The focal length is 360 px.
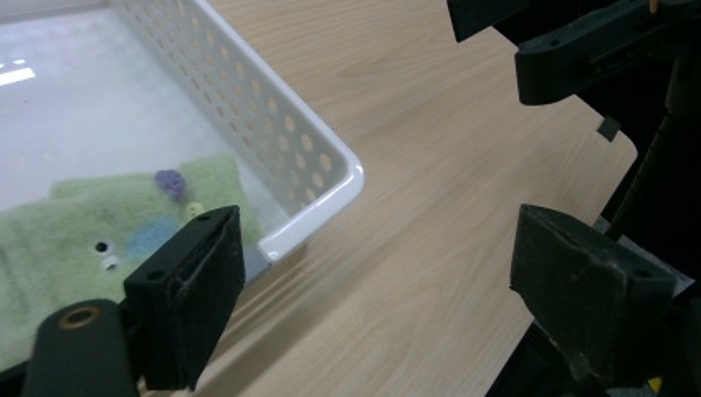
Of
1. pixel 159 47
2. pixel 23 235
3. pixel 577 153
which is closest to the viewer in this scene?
pixel 23 235

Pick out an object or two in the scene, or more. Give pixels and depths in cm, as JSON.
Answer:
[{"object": "felt", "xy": [81, 237], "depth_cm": 15.2}]

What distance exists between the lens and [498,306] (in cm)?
25.2

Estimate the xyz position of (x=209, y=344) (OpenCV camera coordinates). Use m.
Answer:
(-0.030, 0.031, 0.075)

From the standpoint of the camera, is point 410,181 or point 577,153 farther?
point 577,153

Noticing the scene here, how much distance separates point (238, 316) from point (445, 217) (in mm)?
167

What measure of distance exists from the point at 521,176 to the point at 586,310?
0.30 m

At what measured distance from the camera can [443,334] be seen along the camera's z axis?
22.9 centimetres

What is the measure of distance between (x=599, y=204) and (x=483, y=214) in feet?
0.46

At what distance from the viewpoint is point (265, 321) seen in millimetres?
202

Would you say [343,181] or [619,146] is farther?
[619,146]

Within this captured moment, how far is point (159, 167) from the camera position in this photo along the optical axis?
0.766ft

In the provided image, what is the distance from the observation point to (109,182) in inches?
7.05

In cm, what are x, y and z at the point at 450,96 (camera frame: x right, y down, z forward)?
(10.2, -10.5, 36.7)

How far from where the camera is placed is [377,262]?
0.796 feet

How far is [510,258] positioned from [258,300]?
0.19 m

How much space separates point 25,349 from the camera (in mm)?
131

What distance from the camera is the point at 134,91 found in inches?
10.18
